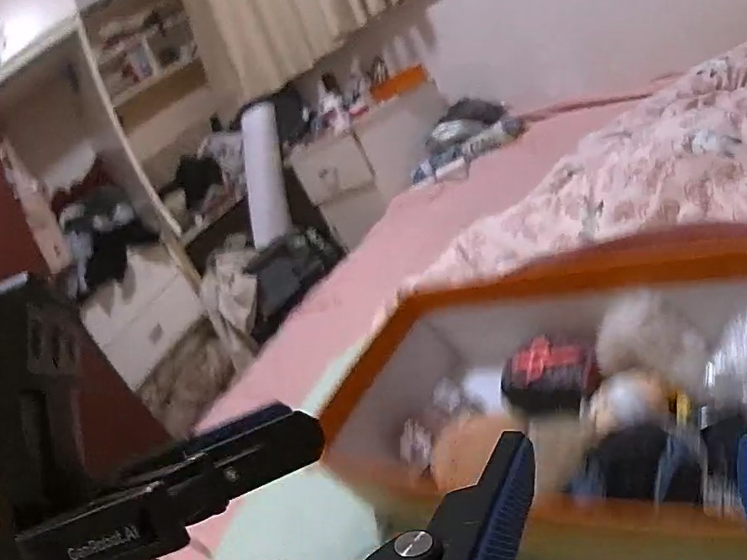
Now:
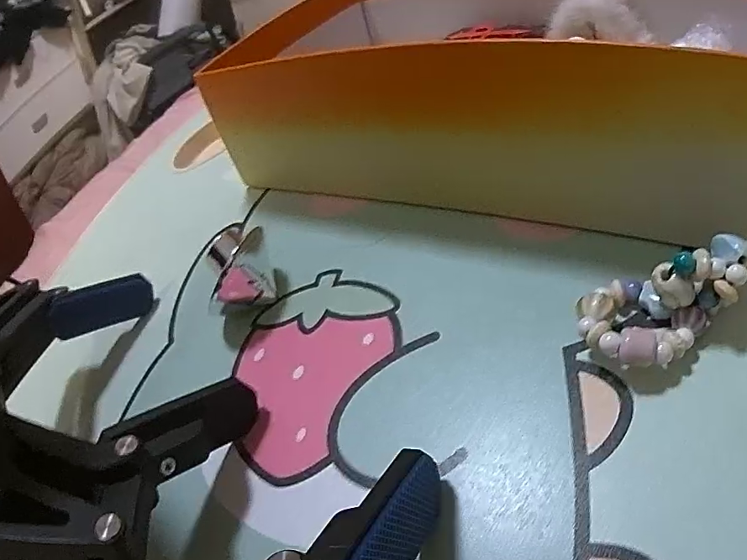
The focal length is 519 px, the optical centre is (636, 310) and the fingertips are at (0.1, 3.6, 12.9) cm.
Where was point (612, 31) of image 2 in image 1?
[653, 358]
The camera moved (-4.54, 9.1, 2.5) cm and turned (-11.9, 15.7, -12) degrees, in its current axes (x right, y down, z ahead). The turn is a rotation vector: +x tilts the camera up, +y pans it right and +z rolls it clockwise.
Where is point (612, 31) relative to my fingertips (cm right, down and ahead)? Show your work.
Match in image 1: (653, 358)
Lens distortion: too large to triangulate
Depth by eye ~ 20.5 cm
Right of the camera ~ -1.0 cm
Down from the camera ~ -12.3 cm
From the fingertips = (right, down, depth) - fingertips = (-1.0, -12.3, 20.5) - (0.1, 3.6, 12.9) = (-1.1, -15.9, 7.6) cm
Between the fingers? no
